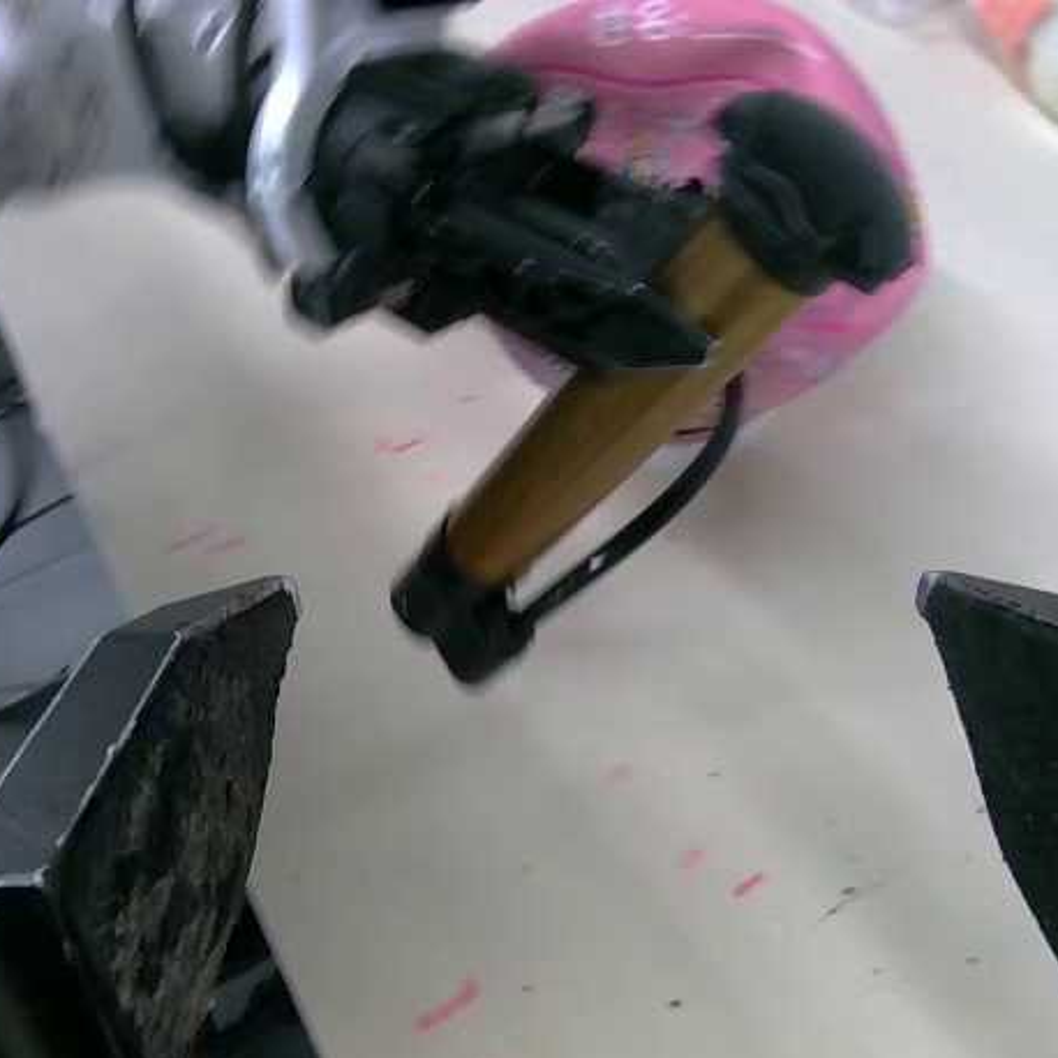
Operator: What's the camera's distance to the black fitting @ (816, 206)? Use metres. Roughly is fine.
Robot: 0.17 metres.
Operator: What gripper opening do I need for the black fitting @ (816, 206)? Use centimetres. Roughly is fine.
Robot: 3 centimetres.
